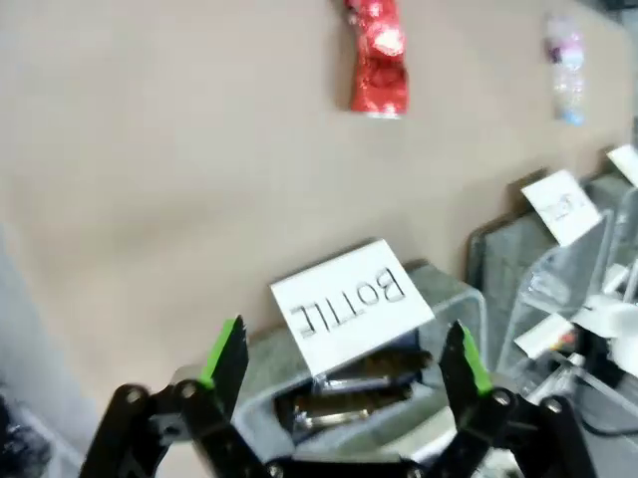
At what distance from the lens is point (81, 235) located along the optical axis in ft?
0.839

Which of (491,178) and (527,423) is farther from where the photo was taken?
(491,178)

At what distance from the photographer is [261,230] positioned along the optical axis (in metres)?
0.327

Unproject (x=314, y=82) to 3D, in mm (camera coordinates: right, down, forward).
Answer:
(-4, -143, 297)

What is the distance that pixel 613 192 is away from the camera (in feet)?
1.655

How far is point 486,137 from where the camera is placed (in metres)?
0.410

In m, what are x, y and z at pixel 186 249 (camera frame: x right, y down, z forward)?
(-0.115, 0.005, 0.302)

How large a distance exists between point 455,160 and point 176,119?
306mm

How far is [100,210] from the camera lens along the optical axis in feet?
0.842

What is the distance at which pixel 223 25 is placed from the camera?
0.809 ft

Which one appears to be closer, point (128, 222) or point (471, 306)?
point (128, 222)

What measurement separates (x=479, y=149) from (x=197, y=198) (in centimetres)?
33.5

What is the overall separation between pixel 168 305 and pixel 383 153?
0.255 m

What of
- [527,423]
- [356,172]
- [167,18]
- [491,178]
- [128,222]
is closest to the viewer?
[527,423]

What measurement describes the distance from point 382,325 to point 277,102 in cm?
22.1

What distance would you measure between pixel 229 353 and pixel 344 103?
0.264 metres

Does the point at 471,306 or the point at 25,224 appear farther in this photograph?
the point at 471,306

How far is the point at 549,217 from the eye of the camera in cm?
41.7

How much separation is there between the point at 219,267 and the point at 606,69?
81.4 cm

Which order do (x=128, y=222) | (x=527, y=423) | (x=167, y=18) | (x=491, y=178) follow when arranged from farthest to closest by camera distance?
(x=491, y=178) → (x=128, y=222) → (x=167, y=18) → (x=527, y=423)

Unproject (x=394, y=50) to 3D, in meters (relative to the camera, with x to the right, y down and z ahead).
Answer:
(0.063, -0.162, 0.268)

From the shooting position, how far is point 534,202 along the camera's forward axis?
425 millimetres

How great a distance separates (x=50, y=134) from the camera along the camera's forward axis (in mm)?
217
